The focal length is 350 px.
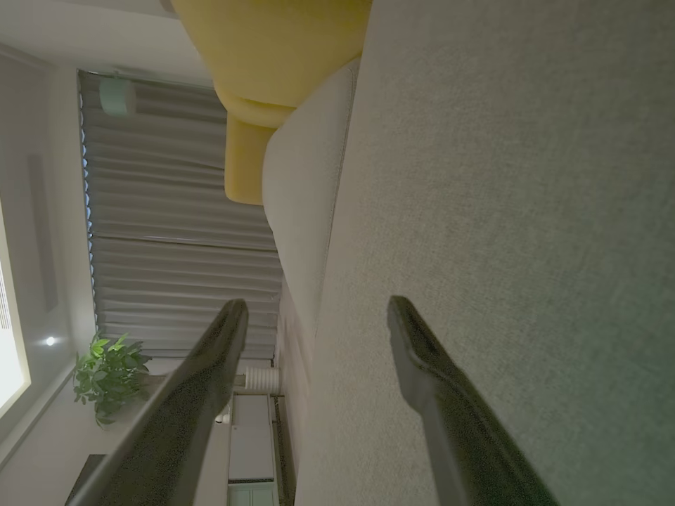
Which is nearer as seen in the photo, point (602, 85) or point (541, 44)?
point (602, 85)

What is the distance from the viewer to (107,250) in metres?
3.561

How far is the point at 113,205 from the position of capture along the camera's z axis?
11.365 feet

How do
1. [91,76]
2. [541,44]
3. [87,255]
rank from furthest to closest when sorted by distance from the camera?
[87,255] → [91,76] → [541,44]

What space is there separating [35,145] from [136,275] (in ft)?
4.983

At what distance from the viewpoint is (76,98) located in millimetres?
3086

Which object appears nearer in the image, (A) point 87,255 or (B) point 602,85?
(B) point 602,85

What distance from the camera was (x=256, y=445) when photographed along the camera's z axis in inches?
99.90

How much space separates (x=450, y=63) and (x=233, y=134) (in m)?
2.757

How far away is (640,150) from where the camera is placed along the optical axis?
106mm

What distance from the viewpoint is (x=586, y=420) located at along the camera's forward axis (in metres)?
0.111

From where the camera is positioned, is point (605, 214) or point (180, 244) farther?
point (180, 244)

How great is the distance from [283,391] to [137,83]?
326.5 cm

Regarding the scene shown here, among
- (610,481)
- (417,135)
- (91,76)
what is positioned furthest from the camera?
(91,76)

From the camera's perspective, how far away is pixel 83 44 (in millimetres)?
2140

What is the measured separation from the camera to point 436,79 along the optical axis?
213mm

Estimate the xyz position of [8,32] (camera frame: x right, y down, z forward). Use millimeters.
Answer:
(-2045, -1385, 2007)

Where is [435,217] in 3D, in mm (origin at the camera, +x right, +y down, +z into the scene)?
(54, -19, 197)

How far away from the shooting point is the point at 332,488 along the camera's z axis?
30.6cm

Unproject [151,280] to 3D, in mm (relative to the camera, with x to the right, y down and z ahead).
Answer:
(-2105, 302, 3752)

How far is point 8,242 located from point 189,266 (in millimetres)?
1607

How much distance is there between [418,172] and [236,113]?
2.008m

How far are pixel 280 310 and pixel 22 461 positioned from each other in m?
2.665
